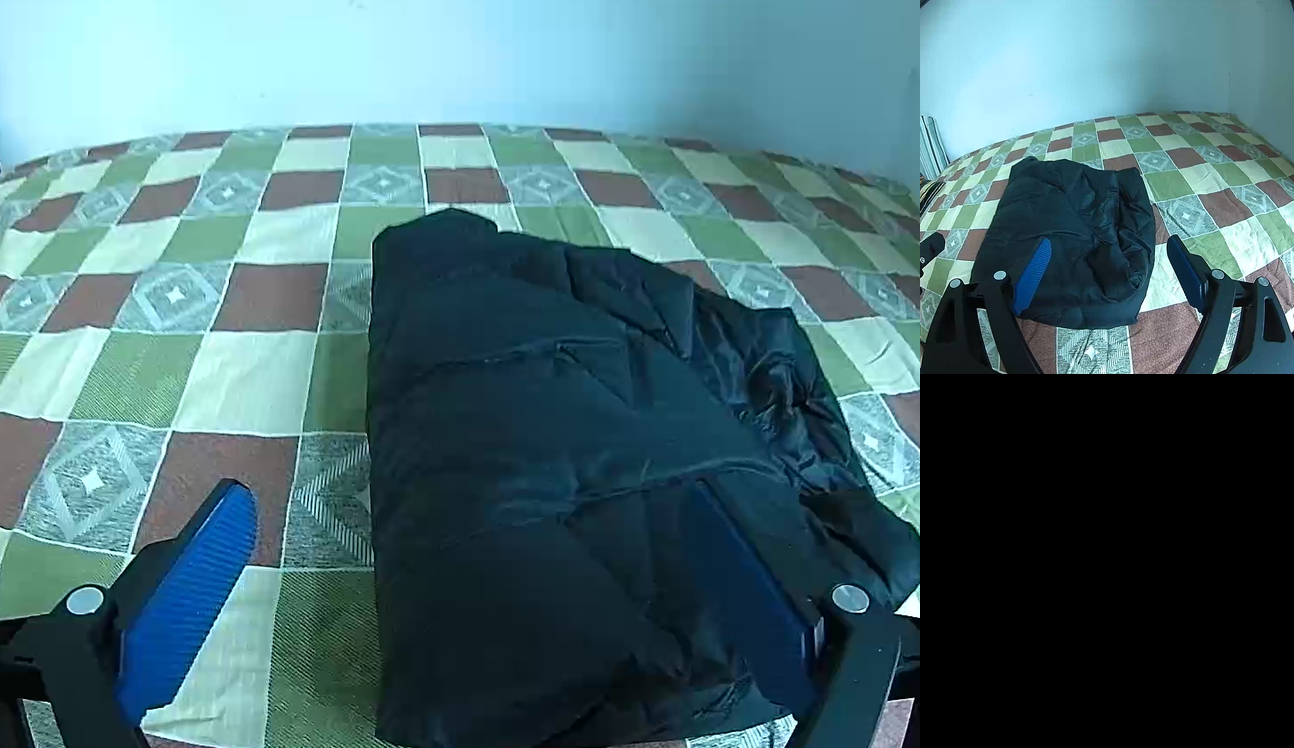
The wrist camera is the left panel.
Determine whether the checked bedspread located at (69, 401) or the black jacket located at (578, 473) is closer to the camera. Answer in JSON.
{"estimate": "black jacket"}
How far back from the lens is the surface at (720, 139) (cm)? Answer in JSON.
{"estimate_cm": 84.4}
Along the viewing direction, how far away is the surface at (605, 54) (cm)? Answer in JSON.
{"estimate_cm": 74.3}
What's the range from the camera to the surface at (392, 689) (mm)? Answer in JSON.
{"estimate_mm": 188}
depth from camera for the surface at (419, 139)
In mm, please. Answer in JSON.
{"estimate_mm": 751}
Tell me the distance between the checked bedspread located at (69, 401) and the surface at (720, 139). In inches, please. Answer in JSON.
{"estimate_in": 40.8}
